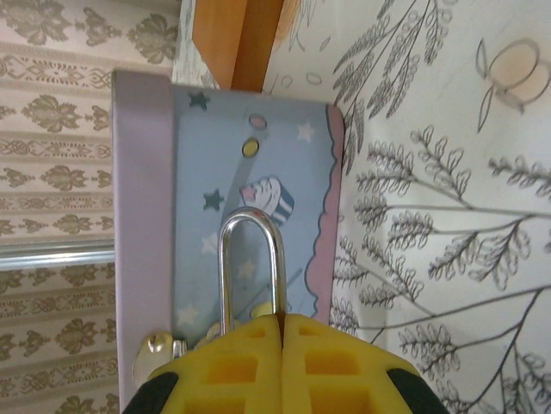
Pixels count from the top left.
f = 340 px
Give the depth of the thin shackle @ 225,276 relative to the camera.
A) 4 inches B) 2 inches
A) 4 inches

Give me the range from the camera to the point at 221,381.
A) 5 inches B) 3 inches
B) 3 inches

Looking at this photo, what's the depth of the point at 34,15?
A) 15 inches B) 22 inches
A) 15 inches

Hey, which is nearer the camera, the point at 290,398 or the point at 167,333?
A) the point at 290,398 B) the point at 167,333
A) the point at 290,398

How far from the thin shackle @ 225,276 is the point at 132,49?
A) 17 inches B) 54 inches C) 31 inches D) 96 inches
A) 17 inches

